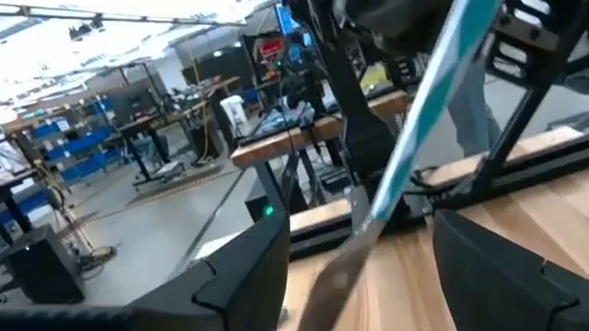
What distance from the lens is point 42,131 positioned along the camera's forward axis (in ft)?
17.69

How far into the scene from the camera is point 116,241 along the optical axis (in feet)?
13.36

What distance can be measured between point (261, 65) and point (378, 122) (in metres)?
2.67

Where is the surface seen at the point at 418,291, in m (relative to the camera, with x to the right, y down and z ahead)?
(0.147, 0.148, 0.459)

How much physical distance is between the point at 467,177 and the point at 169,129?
577.9 centimetres

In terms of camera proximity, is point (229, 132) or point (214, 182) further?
point (229, 132)

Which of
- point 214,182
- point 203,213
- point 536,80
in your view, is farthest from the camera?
point 214,182

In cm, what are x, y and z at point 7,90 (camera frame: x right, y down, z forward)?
(-342.7, -90.5, 506.6)

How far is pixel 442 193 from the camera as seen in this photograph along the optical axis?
1.970 ft

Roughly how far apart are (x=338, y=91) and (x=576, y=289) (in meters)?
0.53

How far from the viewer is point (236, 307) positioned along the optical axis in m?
0.06

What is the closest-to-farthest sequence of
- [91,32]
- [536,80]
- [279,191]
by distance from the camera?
[536,80]
[279,191]
[91,32]

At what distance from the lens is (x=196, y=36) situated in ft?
17.88

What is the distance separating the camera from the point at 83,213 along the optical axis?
204.69 inches

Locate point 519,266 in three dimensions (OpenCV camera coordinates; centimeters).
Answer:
(4.1, 1.8, 6.8)

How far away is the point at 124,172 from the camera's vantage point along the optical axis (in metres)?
5.92

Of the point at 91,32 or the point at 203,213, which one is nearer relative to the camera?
the point at 203,213

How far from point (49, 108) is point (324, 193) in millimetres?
4288

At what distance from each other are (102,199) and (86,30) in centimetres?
215.3

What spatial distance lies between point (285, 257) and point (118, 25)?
5895 mm

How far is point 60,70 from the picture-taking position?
207.03 inches

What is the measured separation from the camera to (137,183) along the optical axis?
562.5 centimetres

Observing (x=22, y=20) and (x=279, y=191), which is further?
(x=22, y=20)
